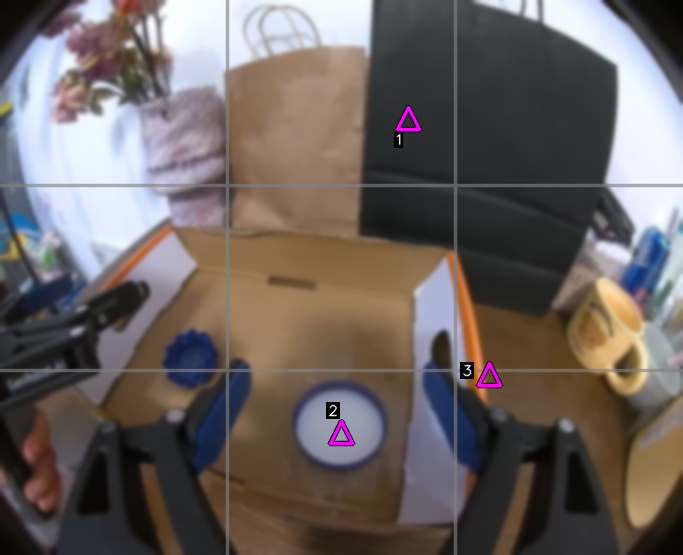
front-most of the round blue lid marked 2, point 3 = round blue lid marked 2
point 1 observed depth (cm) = 19
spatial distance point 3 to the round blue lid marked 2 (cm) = 15
